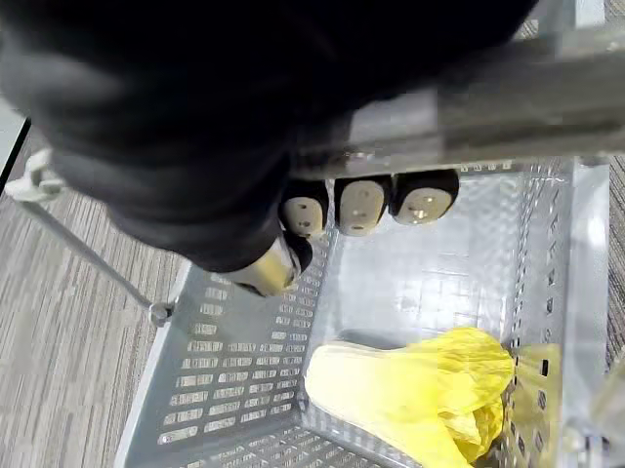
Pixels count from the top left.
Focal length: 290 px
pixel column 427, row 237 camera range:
34.1 cm.
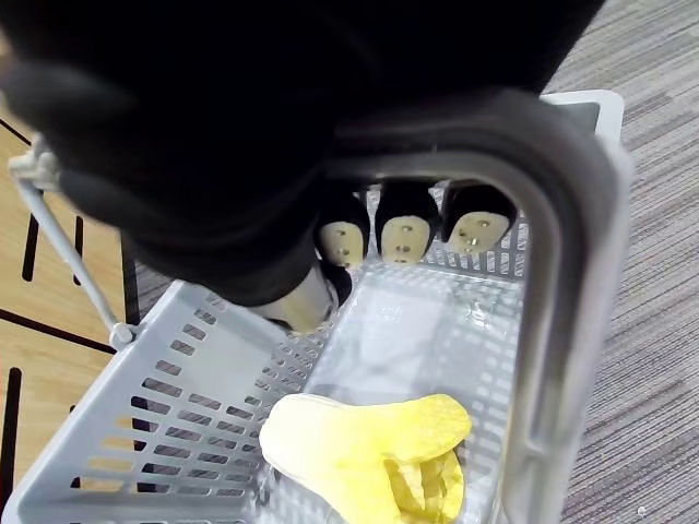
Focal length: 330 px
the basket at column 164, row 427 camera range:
26.0 cm.
